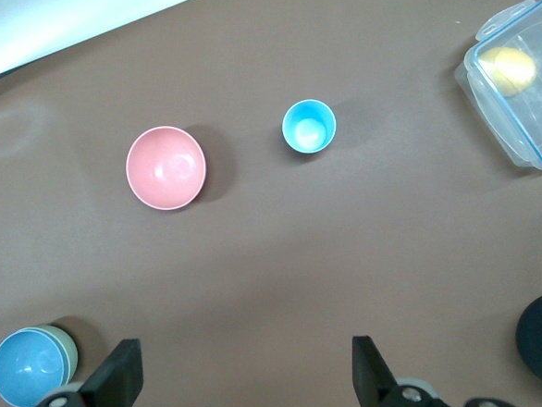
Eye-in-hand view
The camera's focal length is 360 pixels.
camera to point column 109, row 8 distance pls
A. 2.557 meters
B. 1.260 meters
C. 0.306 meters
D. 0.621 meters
D
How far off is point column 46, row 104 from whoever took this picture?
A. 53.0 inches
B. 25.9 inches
B
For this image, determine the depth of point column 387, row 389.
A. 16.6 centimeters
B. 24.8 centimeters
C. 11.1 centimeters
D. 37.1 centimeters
C
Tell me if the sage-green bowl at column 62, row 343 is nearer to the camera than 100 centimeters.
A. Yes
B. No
A
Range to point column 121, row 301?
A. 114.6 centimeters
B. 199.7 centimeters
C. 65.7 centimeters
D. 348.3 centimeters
C
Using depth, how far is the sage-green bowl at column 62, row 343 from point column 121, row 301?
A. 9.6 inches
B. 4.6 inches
B
